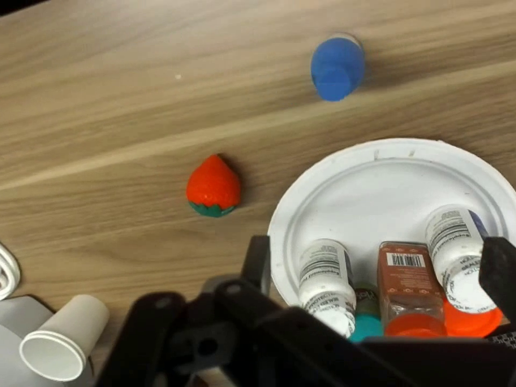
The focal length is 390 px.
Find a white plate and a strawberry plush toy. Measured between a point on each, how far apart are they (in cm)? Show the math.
White plate: pixel (359, 202), depth ≈ 33.6 cm
Strawberry plush toy: pixel (213, 186), depth ≈ 30.4 cm
Gap across the image ≈ 11.8 cm
Depth gap = 33.6 − 30.4 = 3.2 cm
Straight-line distance = √(gap across the image² + depth gap²) = √(11.8² + 3.2²) = 12.2 cm
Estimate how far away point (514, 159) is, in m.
0.308
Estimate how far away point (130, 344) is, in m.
0.091
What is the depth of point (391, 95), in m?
0.296
